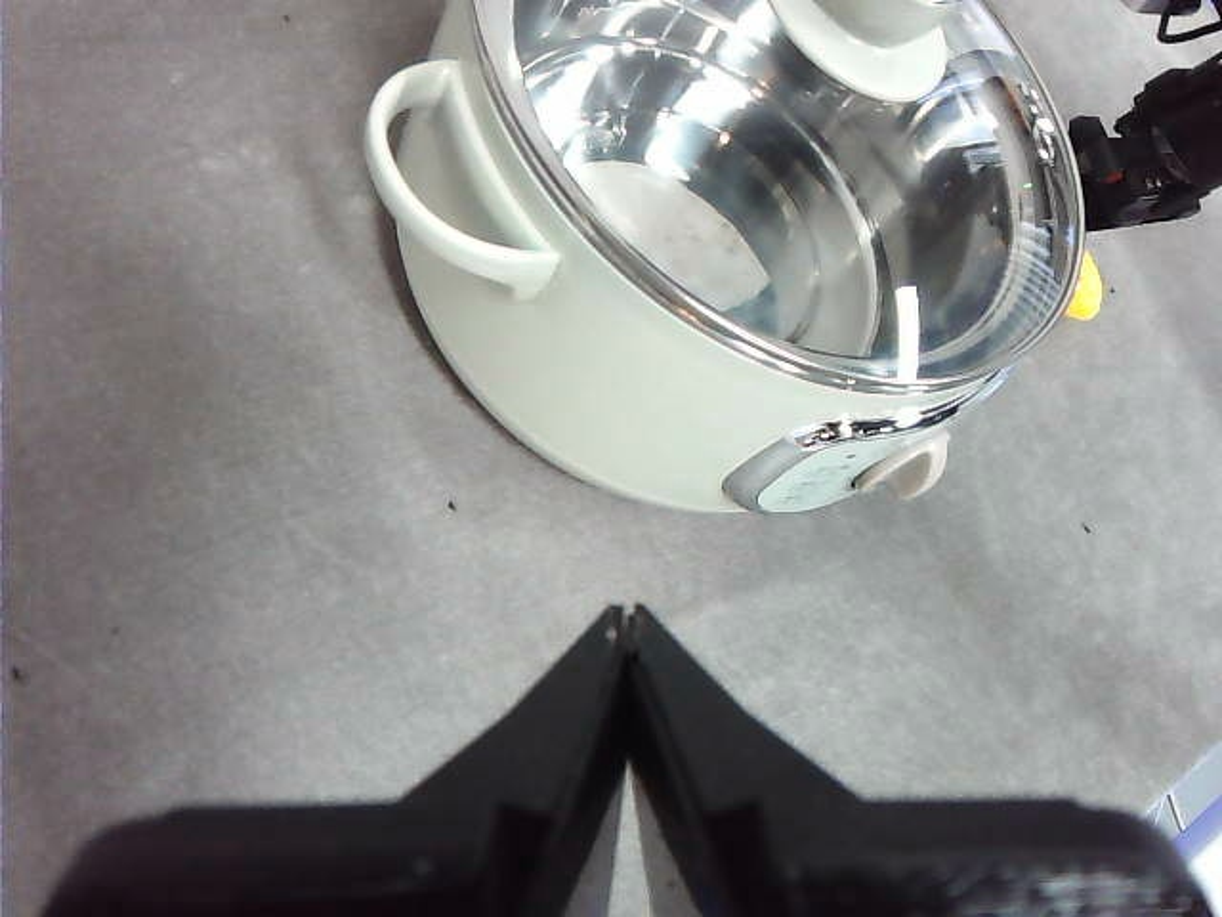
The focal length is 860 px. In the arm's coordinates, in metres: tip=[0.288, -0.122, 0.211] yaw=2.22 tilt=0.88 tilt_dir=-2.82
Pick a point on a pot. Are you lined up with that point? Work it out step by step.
Pot: at (575, 383)
Going straight down, the gripper lands at: (417, 782)
Offset right in the image ≈ 0.027 m
Offset up in the image ≈ 0.118 m
Image right, in the arm's axes = (cos(yaw), sin(yaw)) = (cos(2.22), sin(2.22)) = (-0.605, 0.797)
Image up, in the arm's axes = (-sin(yaw), cos(yaw)) = (-0.797, -0.605)
Move = offset right · image right + offset up · image up = 0.027 · (-0.605, 0.797) + 0.118 · (-0.797, -0.605) = (-0.110, -0.050) m
Target = tip + move = (0.288, -0.122) + (-0.110, -0.050) = (0.178, -0.172) m
Length of the move = √((-0.110)² + (-0.050)²) = 0.121 m
Lined up (within 0.02 m)? 0.121 ≥ 0.02, so no
